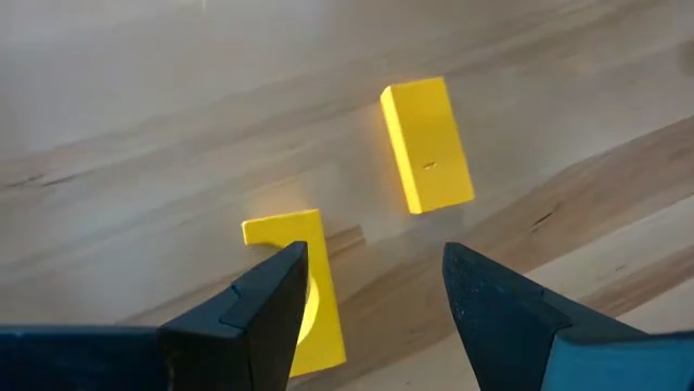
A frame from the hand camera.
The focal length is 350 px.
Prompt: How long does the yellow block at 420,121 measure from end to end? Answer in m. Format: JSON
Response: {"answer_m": 0.060}

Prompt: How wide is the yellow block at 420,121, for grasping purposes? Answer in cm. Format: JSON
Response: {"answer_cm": 3.1}

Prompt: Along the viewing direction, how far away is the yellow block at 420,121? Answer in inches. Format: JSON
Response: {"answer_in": 6.5}

